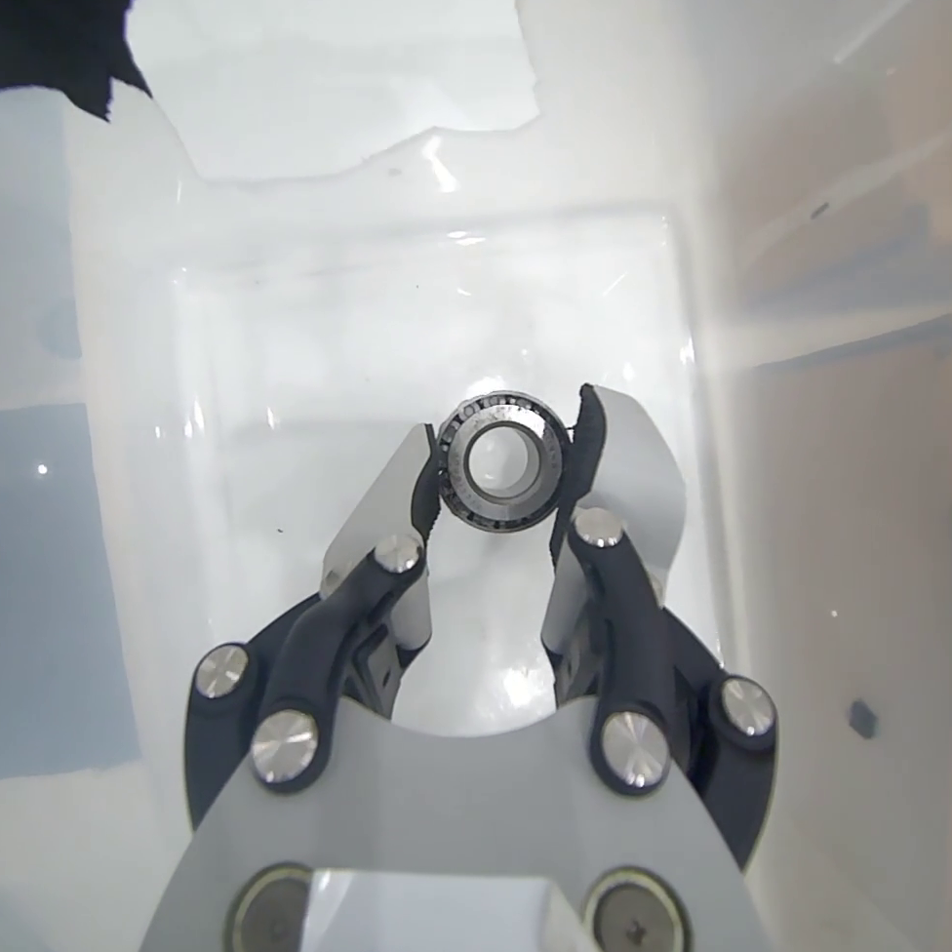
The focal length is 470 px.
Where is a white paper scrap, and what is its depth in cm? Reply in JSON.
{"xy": [340, 68], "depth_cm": 8.3}
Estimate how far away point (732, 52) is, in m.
0.09
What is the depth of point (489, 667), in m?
0.15
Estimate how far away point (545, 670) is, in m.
0.15
